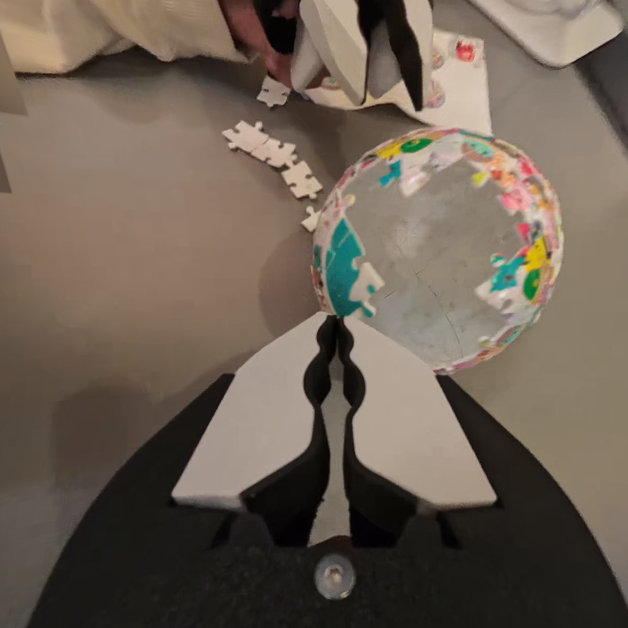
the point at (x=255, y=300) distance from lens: 24.8 centimetres
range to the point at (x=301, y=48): 21.8 centimetres
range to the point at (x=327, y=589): 4.7 centimetres
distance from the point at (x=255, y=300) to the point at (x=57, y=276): 13.1 centimetres
